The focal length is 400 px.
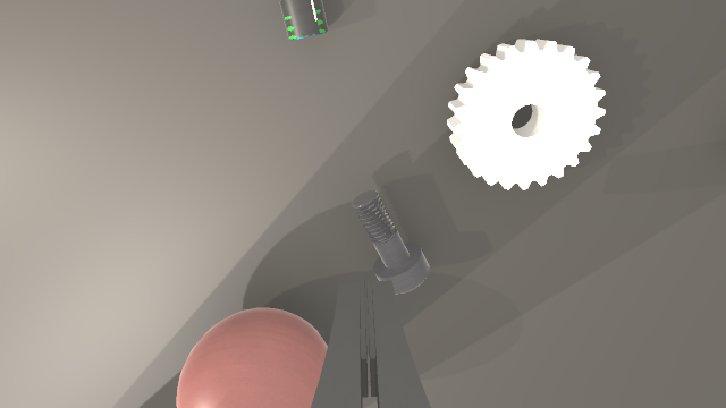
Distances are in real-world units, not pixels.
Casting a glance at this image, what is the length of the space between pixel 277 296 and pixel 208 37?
0.118 m

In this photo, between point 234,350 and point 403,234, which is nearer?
point 234,350

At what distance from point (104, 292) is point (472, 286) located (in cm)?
17.9

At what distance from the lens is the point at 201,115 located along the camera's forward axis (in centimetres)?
16.0

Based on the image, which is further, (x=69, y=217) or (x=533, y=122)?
(x=69, y=217)

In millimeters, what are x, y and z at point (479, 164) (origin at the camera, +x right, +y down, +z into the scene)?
(45, -15, 156)

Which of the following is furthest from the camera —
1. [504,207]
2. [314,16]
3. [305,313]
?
[305,313]

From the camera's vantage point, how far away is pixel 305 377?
0.157 meters

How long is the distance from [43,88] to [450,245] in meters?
0.178

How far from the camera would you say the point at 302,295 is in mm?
198

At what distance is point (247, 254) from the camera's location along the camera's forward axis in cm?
18.8

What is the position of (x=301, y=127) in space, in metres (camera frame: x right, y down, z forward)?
(-0.025, -0.031, 0.163)

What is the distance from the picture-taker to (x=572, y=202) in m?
0.177

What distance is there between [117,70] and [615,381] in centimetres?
28.4

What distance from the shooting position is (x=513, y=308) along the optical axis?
0.660 feet

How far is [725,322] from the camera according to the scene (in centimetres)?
20.5

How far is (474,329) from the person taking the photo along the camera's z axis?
0.207m

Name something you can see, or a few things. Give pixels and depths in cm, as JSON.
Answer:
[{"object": "gear", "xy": [548, 121], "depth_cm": 14.9}, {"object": "ball", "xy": [254, 363], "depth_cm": 15.1}, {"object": "bolt", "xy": [390, 246], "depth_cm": 16.6}]
